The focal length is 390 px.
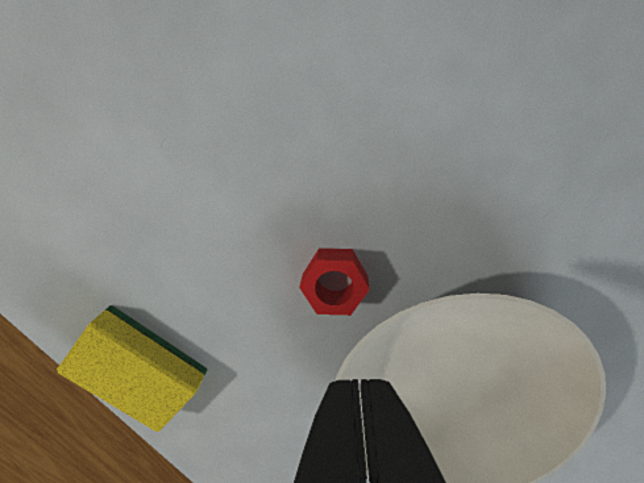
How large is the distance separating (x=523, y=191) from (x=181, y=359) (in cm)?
25.9

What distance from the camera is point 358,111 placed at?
223mm

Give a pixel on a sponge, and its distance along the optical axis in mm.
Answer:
[132,369], 266 mm

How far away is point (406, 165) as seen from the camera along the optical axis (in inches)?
9.14

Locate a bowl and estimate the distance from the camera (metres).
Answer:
[487,387], 0.280 metres

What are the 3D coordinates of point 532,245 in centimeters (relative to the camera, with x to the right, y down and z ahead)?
(13.4, 0.3, 24.5)

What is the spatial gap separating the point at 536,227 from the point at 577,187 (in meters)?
0.031

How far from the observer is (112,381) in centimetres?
27.1

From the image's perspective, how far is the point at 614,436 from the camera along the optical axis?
11.60 inches

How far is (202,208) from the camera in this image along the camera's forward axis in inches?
9.83

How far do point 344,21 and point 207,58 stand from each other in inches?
3.04

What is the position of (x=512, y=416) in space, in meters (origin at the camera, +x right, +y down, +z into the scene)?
(0.143, 0.131, 0.281)

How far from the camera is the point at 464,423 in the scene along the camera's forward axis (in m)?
0.293

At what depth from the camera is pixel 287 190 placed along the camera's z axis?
24.2cm

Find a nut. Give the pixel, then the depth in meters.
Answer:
[329,298], 0.254 meters

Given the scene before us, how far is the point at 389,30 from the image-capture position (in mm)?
209
